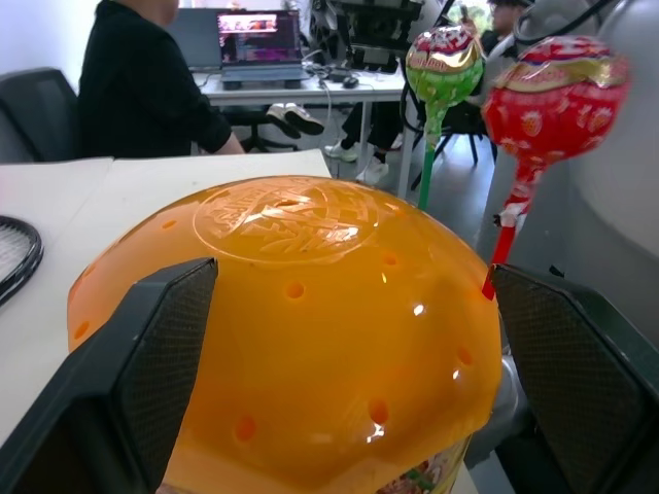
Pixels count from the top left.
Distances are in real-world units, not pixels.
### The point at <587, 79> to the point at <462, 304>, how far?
8.5 centimetres

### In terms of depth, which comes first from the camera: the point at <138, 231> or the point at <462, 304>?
the point at <462, 304>

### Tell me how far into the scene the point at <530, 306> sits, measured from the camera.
8.6 centimetres

